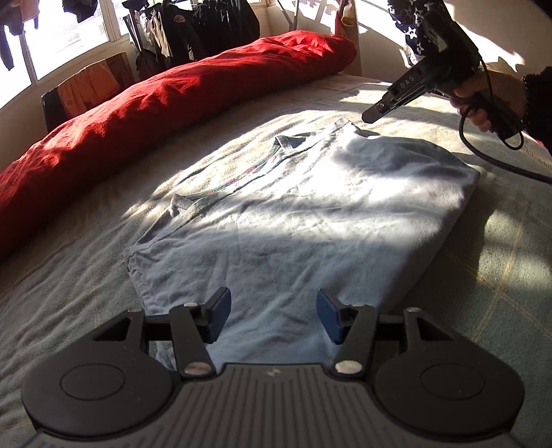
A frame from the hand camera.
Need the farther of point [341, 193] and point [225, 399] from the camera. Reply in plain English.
Between point [225, 399] and point [341, 193], the one that lies farther from the camera is point [341, 193].
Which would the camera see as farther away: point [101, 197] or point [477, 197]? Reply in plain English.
Between point [101, 197] and point [477, 197], the more distant from the lens is point [101, 197].
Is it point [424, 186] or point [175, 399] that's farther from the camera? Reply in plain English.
As for point [424, 186] and point [175, 399], the farther away is point [424, 186].
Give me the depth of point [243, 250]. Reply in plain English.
The distance between the lens and point [243, 250] is 9.5 inches.
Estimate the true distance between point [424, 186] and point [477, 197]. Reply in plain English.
The straight-line distance between point [424, 186] and point [477, 197] is 3.1 inches.
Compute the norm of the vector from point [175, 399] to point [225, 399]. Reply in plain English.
The distance separating point [175, 399] and point [225, 399] is roughly 0.5 inches.
